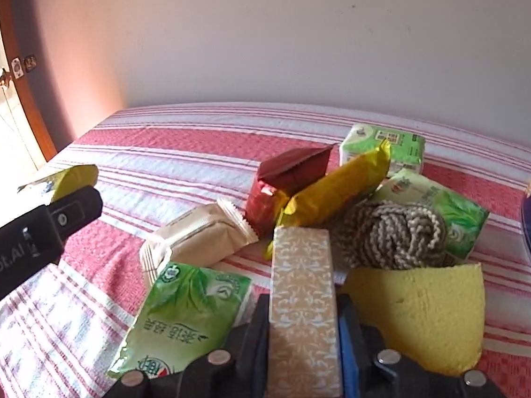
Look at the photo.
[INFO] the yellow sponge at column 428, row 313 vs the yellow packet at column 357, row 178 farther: the yellow packet
